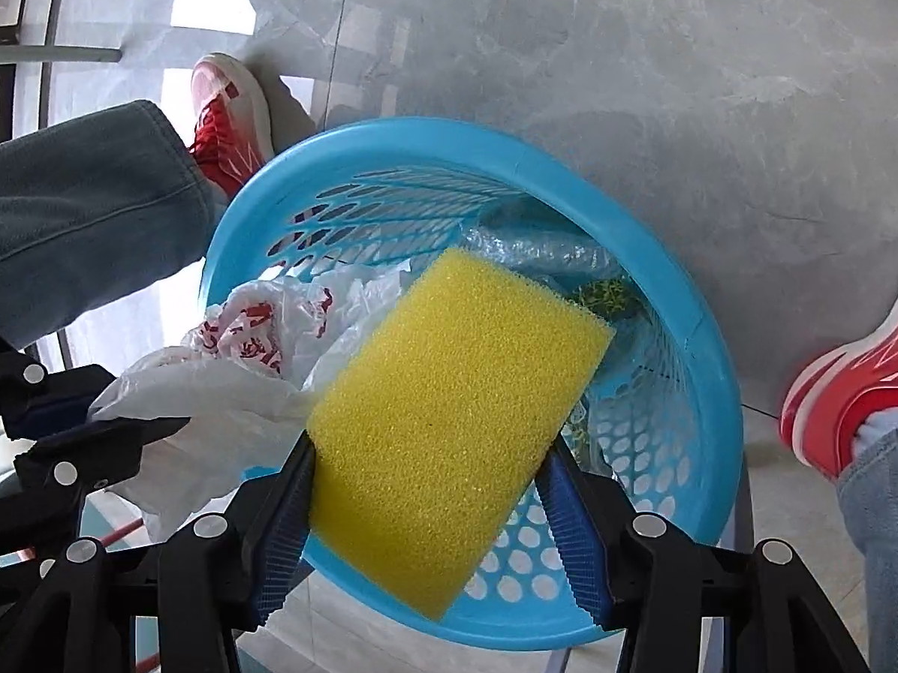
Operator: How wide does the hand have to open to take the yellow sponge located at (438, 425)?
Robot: The span of the yellow sponge located at (438, 425) from edge to edge is 5.4 centimeters.
